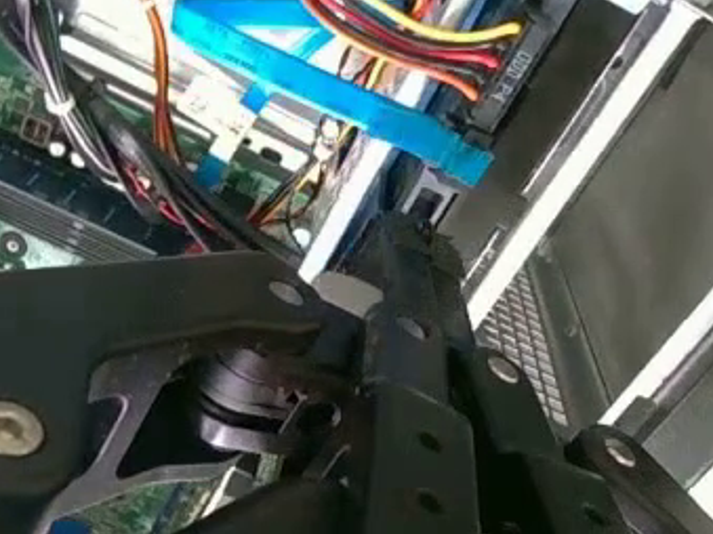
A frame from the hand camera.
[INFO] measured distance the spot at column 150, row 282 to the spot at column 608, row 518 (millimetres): 59
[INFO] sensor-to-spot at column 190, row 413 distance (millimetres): 106
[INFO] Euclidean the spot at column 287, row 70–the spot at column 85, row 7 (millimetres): 187
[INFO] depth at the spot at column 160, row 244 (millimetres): 326
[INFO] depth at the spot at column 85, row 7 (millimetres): 321
